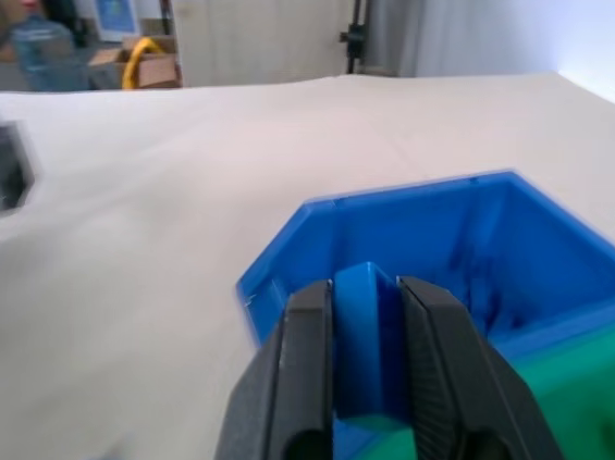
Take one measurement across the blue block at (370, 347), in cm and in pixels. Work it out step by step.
Real size ~ 3.0 cm
Endpoints: (369, 262), (372, 415)
Apparent size = sqrt((372 - 369)**2 + (415 - 262)**2) = 153 px
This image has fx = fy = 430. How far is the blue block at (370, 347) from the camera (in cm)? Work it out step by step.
Distance = focal length * real size / apparent size = 430 * 3.0 / 153 = 8.4 cm
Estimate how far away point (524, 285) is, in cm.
28.4
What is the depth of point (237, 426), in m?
0.062
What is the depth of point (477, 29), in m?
0.929
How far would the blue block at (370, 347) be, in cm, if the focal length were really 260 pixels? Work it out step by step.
Distance = focal length * real size / apparent size = 260 * 3.0 / 153 = 5.1 cm
